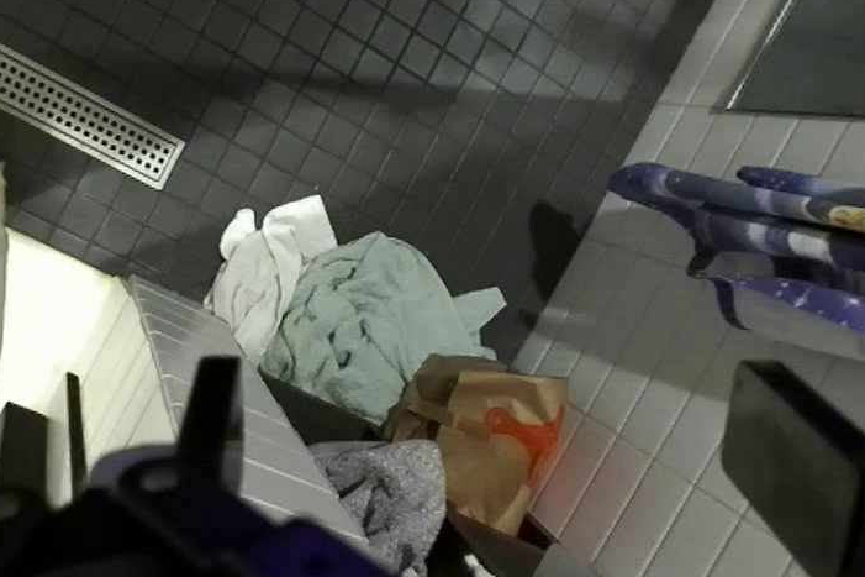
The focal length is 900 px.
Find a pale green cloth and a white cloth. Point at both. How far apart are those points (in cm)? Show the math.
Pale green cloth: at (376, 314), depth ~ 128.1 cm
White cloth: at (267, 252), depth ~ 126.4 cm
Offset across the image ~ 17.7 cm
Depth offset = 128.1 - 126.4 = 1.7 cm
Distance = sqrt(offset across the image**2 + depth offset**2) = sqrt(17.7**2 + 1.7**2) = 17.8 cm
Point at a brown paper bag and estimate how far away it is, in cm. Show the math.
Pixel: (486, 409)
Edges: (402, 396), (542, 460)
Size in the image = sqrt((542 - 402)**2 + (460 - 396)**2) = 154 px
Actual size ~ 21.2 cm
Depth = focal length * actual size / size in the image = 900 * 21.2 / 154 = 123.9 cm
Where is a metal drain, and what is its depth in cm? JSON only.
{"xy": [31, 94], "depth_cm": 115.4}
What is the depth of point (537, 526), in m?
1.199
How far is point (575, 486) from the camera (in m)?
1.205
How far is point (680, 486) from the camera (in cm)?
104.5
